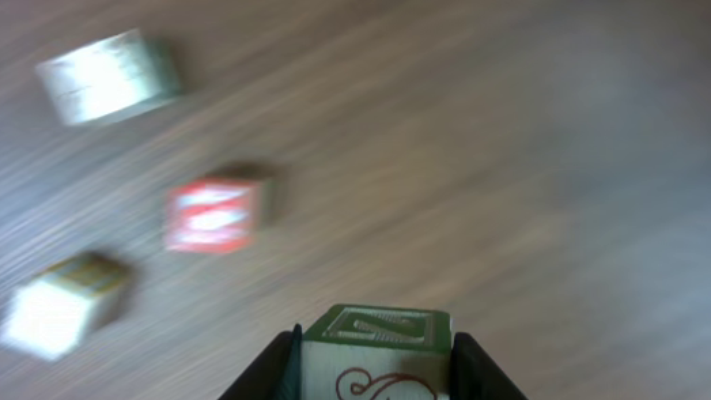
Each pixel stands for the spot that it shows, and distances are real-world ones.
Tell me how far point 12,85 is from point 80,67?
5.9 cm

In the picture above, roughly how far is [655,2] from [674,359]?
0.669 ft

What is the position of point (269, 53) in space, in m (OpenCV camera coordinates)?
(-0.043, -0.074, 0.224)

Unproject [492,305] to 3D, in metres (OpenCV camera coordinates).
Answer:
(0.078, 0.059, 0.245)

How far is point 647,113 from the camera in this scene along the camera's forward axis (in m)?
0.230

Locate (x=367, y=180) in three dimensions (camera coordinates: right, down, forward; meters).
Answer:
(0.007, -0.010, 0.234)

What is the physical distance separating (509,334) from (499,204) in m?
0.075

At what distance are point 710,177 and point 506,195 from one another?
117 mm

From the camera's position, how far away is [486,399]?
0.214 ft

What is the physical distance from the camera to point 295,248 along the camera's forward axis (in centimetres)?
23.9

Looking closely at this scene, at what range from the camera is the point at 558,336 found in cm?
24.9

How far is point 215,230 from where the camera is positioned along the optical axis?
0.207m

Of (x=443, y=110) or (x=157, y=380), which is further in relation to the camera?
(x=157, y=380)

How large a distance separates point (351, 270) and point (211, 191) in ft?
0.279

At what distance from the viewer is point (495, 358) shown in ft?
0.821

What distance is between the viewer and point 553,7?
0.727 ft

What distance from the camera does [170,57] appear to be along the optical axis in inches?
8.81

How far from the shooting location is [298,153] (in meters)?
0.232

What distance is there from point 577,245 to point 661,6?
0.442ft

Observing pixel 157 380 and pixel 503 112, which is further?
pixel 157 380
